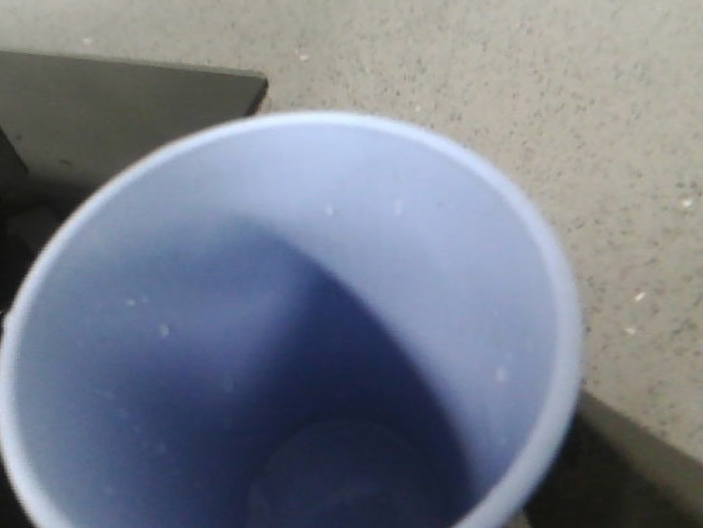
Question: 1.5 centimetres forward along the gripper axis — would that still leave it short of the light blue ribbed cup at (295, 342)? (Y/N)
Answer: Y.

